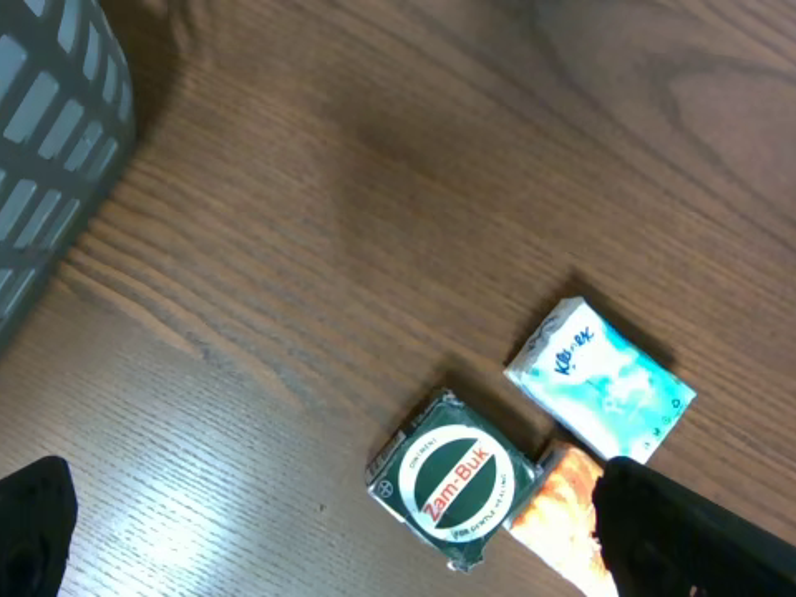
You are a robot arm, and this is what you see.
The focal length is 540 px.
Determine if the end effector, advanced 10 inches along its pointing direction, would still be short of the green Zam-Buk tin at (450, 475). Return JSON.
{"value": false}
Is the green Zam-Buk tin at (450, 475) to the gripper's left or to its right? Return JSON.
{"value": "right"}
